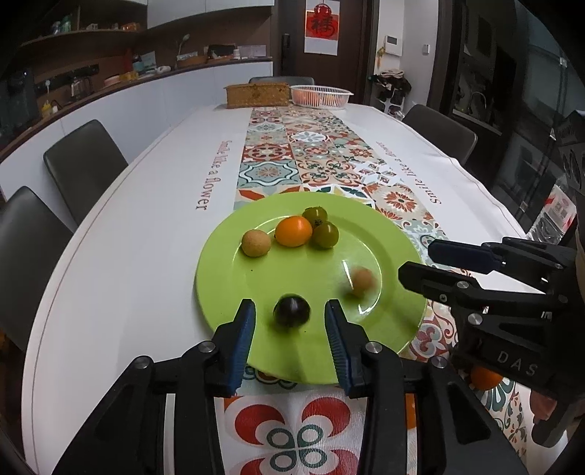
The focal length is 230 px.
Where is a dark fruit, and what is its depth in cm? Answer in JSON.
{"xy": [291, 312], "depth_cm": 15.4}
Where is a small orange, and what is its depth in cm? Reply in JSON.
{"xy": [293, 231], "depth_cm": 21.8}
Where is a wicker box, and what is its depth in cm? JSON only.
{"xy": [259, 94], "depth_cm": 73.0}
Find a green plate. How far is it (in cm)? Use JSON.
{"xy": [297, 355], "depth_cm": 14.8}
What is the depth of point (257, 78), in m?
0.933
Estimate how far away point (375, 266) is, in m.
0.217
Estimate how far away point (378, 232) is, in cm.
23.8
